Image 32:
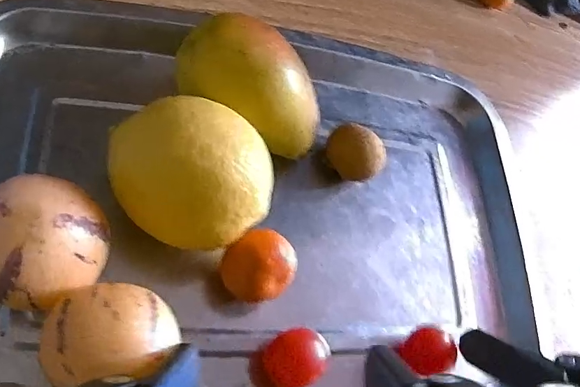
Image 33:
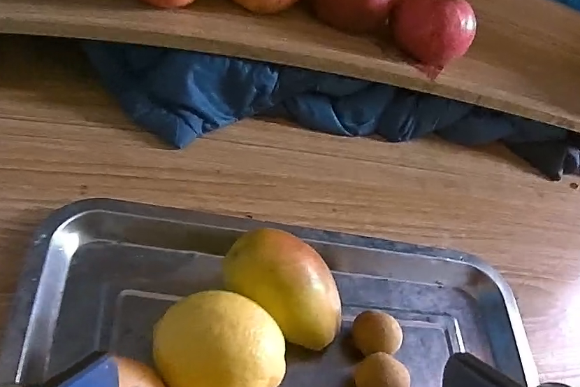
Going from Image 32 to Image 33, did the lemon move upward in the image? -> No.
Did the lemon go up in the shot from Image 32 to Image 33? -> No.
